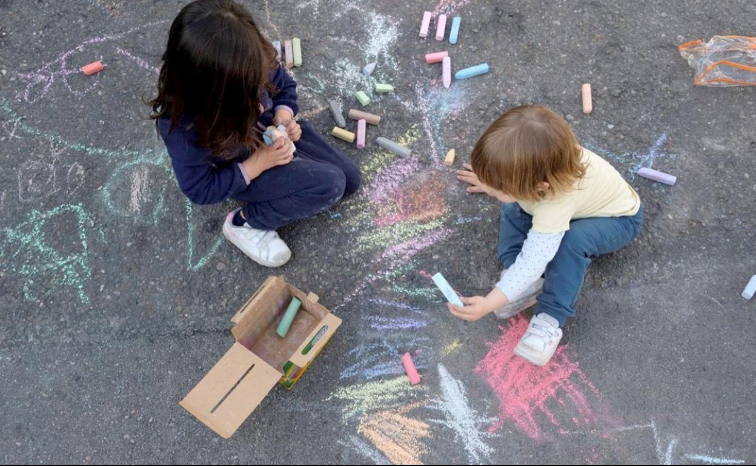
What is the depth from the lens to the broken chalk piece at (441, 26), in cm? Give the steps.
Edge pixels: (442, 14), (439, 41)
Real span across the line of sight ≈ 16.6 cm
Span in pixels = √((442 − 439)² + (41 − 14)²) = 27 px
Focal length ≈ 590 px
Depth = focal length × real span ÷ span in pixels = 590 × 16.6 ÷ 27 = 362.7 cm
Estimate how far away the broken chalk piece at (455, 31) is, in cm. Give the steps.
Edge pixels: (457, 16), (452, 44)
Real span across the line of sight ≈ 17.4 cm
Span in pixels = √((457 − 452)² + (44 − 16)²) = 28 px
Depth = focal length × real span ÷ span in pixels = 590 × 17.4 ÷ 28 = 366.6 cm
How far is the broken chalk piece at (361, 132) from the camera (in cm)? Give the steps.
Edge pixels: (361, 118), (360, 148)
Real span across the line of sight ≈ 16.9 cm
Span in pixels = √((361 − 360)² + (148 − 118)²) = 30 px
Depth = focal length × real span ÷ span in pixels = 590 × 16.9 ÷ 30 = 332.4 cm
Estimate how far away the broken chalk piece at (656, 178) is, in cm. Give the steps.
Edge pixels: (637, 170), (676, 182)
Real span across the line of sight ≈ 21.1 cm
Span in pixels = √((676 − 637)² + (182 − 170)²) = 41 px
Depth = focal length × real span ÷ span in pixels = 590 × 21.1 ÷ 41 = 303.6 cm
